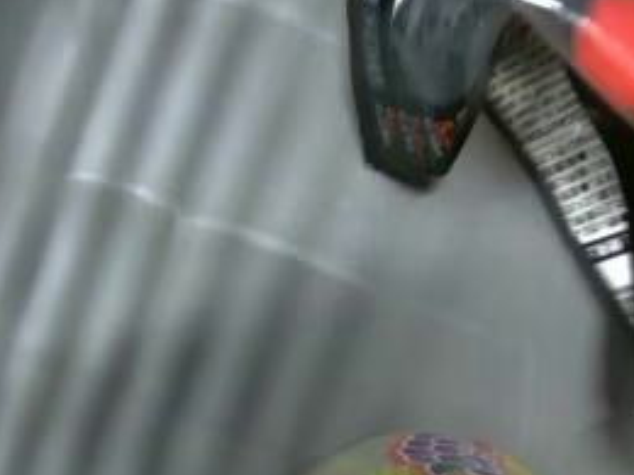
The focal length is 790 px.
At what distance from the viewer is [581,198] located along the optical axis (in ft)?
0.398

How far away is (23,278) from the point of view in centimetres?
14.6

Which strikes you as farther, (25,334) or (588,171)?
(25,334)

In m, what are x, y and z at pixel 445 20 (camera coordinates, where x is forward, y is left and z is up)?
(0.108, -0.018, 0.029)

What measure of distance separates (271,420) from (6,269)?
0.052m

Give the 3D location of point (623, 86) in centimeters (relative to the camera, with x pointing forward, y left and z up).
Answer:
(9.6, -3.8, 1.9)

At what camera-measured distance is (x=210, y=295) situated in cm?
14.2

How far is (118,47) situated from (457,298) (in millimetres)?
71

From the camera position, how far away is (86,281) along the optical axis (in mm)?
145

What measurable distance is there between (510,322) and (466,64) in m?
0.047

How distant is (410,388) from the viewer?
13.5 cm

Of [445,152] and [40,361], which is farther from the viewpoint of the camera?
[40,361]

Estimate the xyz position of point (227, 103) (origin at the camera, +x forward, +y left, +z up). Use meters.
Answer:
(0.141, 0.014, 0.022)

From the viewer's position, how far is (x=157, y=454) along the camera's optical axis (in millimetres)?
143

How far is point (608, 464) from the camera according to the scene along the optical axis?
0.423 feet

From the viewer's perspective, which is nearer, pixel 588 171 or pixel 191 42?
pixel 588 171

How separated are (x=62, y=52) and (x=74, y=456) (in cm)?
6.9

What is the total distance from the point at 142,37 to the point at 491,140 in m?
0.061

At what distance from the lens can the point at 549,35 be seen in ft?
0.331

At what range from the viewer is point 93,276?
0.145 m
